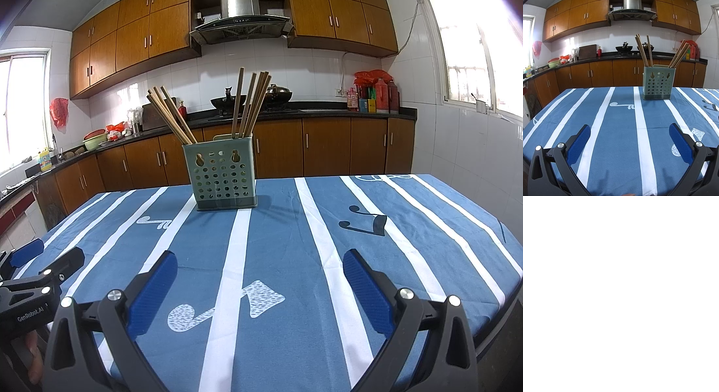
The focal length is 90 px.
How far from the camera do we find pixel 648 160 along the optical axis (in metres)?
0.16

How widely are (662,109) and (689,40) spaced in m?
2.29

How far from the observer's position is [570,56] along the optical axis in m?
1.79

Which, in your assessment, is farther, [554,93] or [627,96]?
[554,93]

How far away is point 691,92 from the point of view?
17.62 inches

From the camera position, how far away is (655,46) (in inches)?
68.62

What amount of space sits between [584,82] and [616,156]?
1570 mm

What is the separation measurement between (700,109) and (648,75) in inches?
10.53

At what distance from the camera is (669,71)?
0.33 m

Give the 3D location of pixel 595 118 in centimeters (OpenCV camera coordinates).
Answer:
(-8.5, 6.8, 30.1)

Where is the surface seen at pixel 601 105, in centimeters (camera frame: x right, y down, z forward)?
(-8.1, 2.8, 37.9)

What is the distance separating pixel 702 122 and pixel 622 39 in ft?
6.55

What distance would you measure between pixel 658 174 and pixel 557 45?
9.059 feet

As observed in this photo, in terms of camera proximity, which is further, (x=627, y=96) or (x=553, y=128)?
(x=627, y=96)

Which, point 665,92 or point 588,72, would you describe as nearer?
point 665,92

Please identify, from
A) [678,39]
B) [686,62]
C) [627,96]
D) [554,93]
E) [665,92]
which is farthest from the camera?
[678,39]

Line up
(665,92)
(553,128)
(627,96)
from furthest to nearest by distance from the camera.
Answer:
(627,96), (665,92), (553,128)

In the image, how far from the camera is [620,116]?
12.05 inches

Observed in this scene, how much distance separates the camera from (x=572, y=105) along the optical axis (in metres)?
0.39

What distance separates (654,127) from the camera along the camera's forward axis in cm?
25.0

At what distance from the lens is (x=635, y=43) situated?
5.721 feet

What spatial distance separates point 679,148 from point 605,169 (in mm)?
149

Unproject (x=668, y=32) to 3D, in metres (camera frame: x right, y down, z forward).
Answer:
(1.024, -1.482, 1.564)
